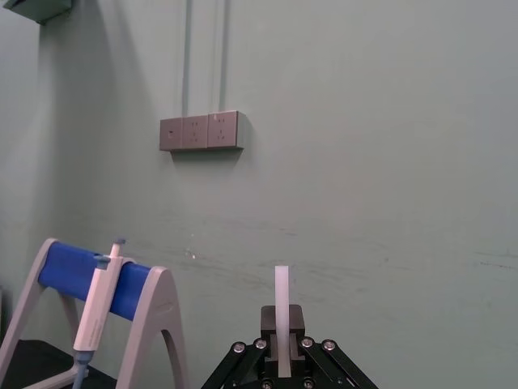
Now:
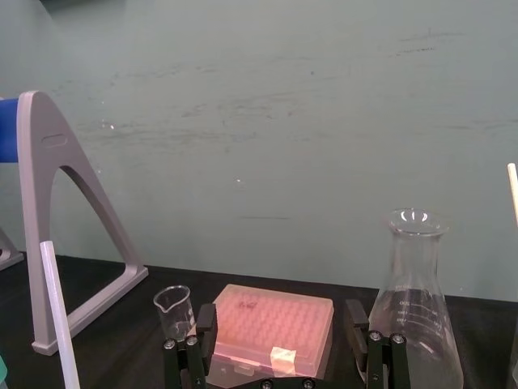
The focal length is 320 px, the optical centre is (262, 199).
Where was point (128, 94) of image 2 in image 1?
[215, 234]
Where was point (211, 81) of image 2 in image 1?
[291, 243]
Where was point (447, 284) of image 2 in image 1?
out of view
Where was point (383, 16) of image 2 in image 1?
[460, 228]
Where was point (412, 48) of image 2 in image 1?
[489, 262]
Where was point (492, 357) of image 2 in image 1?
out of view
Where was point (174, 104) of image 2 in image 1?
[253, 253]
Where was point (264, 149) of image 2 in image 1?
[328, 315]
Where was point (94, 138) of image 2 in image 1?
[175, 262]
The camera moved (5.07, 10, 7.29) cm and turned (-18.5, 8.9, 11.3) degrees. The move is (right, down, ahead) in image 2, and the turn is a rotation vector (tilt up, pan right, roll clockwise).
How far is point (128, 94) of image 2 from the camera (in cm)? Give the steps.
In image 1: (215, 234)
Lens distortion: small
Without the rotation = (215, 234) rotated by (18.5, -8.9, -11.3) degrees = (159, 144)
Parallax in y = 144 - 94 = 50 px
Pixels from centre = 144 - 199 = -55 px
Depth = (focal length * move down - pixels from centre * move ahead) / parallax = (320 * 10 - (-55) * 7.29) / 50 = (3200 - (-400.95)) / 50 = 3600.95 / 50 = 72.0 cm
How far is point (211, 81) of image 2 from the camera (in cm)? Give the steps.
In image 1: (291, 243)
Lens distortion: small
Without the rotation = (291, 243) rotated by (18.5, -8.9, -11.3) degrees = (239, 138)
Parallax in y = 138 - 81 = 57 px
Pixels from centre = 138 - 199 = -61 px
Depth = (focal length * move down - pixels from centre * move ahead) / parallax = (320 * 10 - (-61) * 7.29) / 57 = (3200 - (-444.69)) / 57 = 3644.69 / 57 = 63.9 cm
